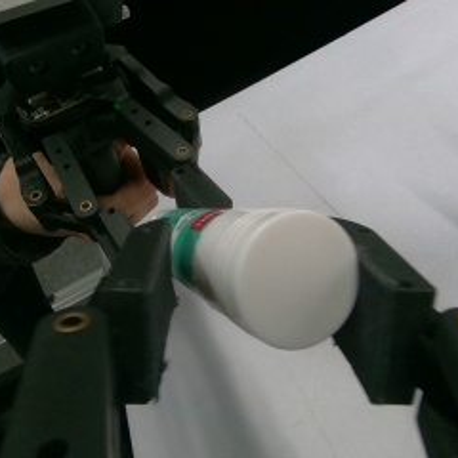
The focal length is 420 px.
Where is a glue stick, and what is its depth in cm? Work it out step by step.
Position in the image: (266, 260)
Edges: (260, 210), (260, 338)
Size in pixels = 338 - 210 = 128 px
True size: about 2.4 cm
Depth = focal length * true size / size in pixels = 420 * 2.4 / 128 = 7.9 cm
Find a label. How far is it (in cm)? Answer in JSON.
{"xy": [189, 220], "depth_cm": 11.3}
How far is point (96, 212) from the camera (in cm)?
16.8
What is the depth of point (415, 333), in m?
0.072
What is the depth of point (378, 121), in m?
0.383
